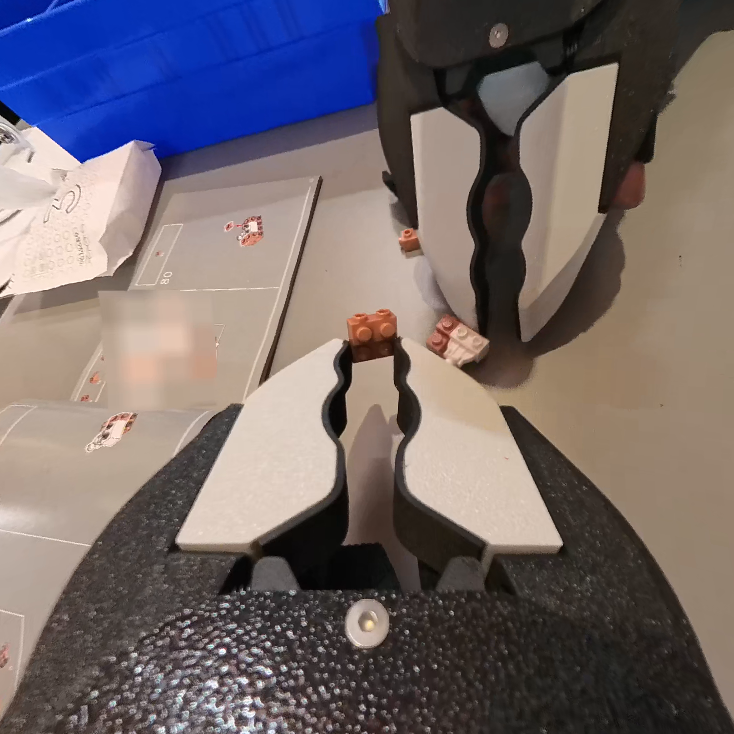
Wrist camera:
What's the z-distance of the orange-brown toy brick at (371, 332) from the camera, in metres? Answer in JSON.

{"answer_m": 0.122}

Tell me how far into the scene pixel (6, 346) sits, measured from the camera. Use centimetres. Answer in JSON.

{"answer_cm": 27.3}

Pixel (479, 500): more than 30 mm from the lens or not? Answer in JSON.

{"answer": true}

